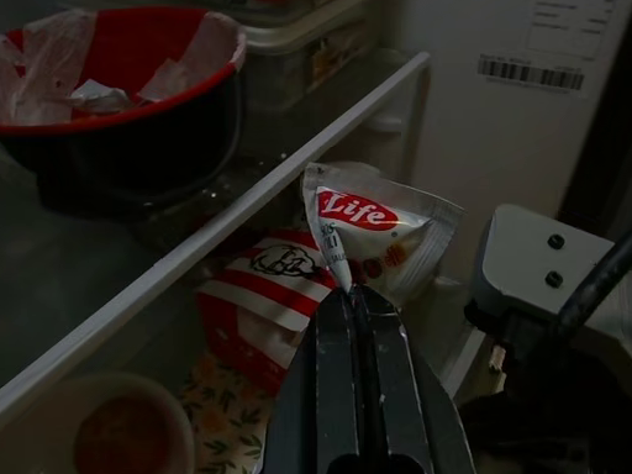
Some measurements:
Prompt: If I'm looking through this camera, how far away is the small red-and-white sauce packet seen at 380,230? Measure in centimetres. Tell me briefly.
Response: Estimated at 12.2 cm.

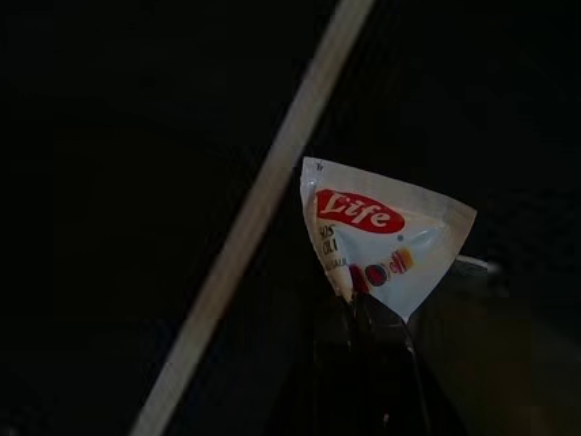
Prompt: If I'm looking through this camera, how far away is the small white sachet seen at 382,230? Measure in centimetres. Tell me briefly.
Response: Estimated at 11.5 cm.

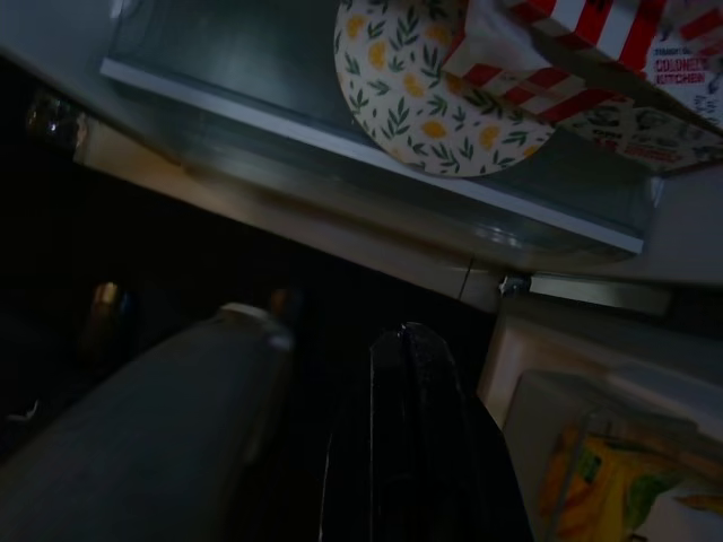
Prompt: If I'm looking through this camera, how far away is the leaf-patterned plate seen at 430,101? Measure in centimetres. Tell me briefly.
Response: Estimated at 28.3 cm.

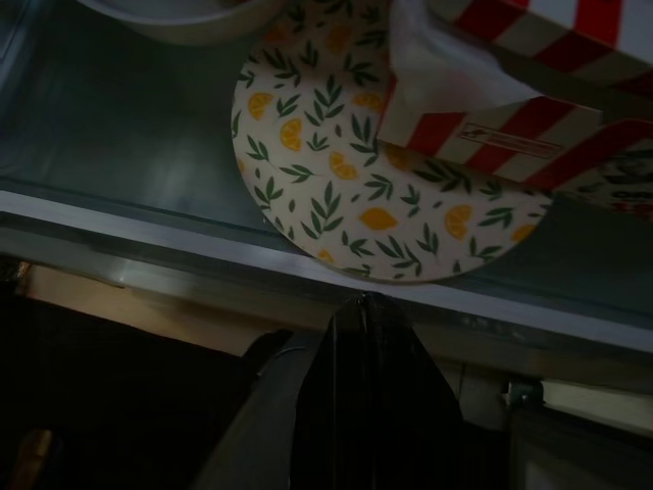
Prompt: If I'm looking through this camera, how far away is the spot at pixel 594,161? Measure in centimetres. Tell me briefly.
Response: Estimated at 14.0 cm.

